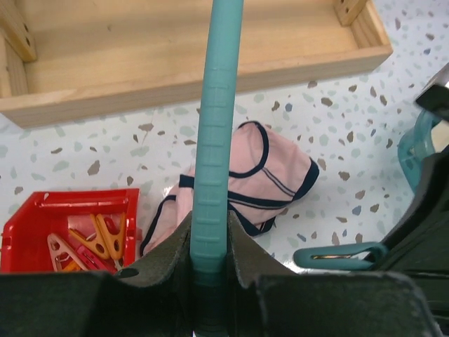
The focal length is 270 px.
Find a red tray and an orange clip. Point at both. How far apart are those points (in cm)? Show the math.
Red tray: at (47, 213), depth ≈ 31.2 cm
Orange clip: at (113, 240), depth ≈ 32.0 cm
Offset across the image ≈ 8.0 cm
Depth offset = 32.0 − 31.2 = 0.8 cm
Distance = √(offset across the image² + depth offset²) = √(8.0² + 0.8²) = 8.0 cm
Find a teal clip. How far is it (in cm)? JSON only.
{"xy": [332, 258], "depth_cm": 17.5}
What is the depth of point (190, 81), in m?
0.36
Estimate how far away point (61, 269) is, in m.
0.32
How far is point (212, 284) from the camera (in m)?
0.09
